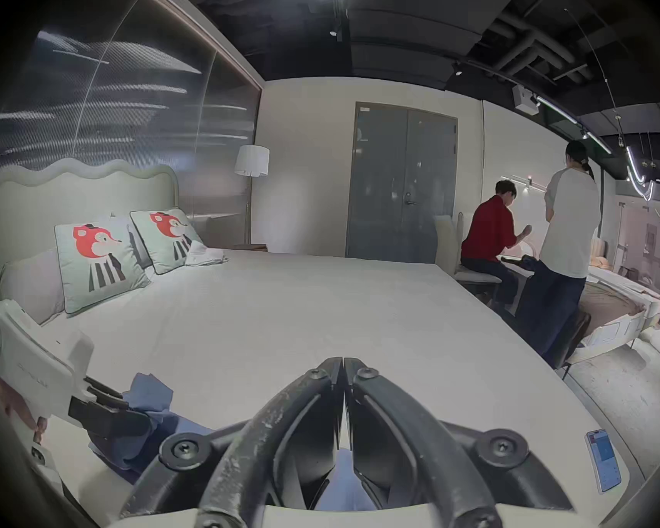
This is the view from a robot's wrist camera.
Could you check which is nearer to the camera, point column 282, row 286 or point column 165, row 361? Point column 165, row 361 is closer to the camera.
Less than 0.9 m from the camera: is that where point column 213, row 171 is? no
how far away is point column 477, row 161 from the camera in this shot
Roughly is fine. Approximately 2.4 m.
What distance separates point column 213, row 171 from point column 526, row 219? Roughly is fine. Approximately 4.2 m.
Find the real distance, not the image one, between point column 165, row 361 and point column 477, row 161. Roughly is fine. Just about 3.5 m.
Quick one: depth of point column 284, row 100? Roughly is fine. About 2.5 m from the camera.
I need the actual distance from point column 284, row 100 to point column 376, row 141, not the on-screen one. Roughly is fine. About 1.4 m, straight-line.
